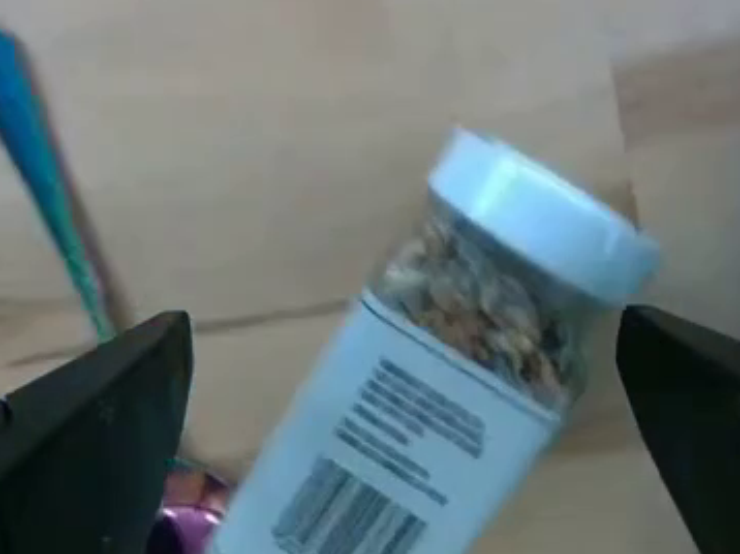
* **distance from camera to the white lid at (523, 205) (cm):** 11.0
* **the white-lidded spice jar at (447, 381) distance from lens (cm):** 11.7
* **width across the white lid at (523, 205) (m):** 0.014
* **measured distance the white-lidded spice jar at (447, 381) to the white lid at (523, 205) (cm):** 3.3
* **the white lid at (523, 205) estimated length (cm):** 4.0
